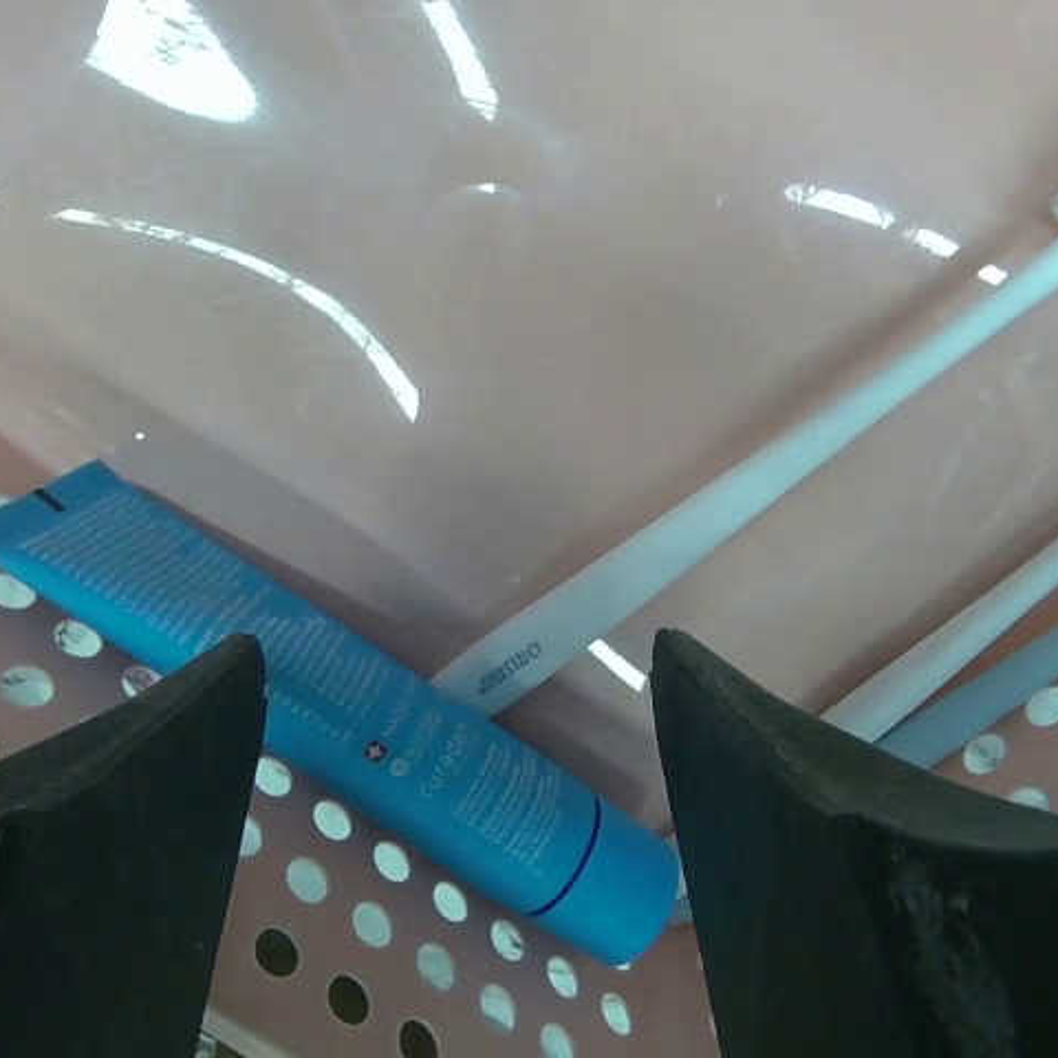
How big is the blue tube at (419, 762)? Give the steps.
Physical span ≈ 14.8 cm
Edges: (24, 498), (664, 925)
Span in the image = √((664 − 24)² + (925 − 498)²) = 769 px
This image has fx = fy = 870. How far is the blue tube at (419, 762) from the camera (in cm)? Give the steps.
Depth = focal length × physical span / span in the image = 870 × 14.8 / 769 = 16.7 cm
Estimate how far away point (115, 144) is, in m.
0.161
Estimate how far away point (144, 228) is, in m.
0.166
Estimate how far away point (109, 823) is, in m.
0.088
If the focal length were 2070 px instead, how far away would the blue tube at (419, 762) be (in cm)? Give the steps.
Depth = focal length × physical span / span in the image = 2070 × 14.8 / 769 = 39.8 cm
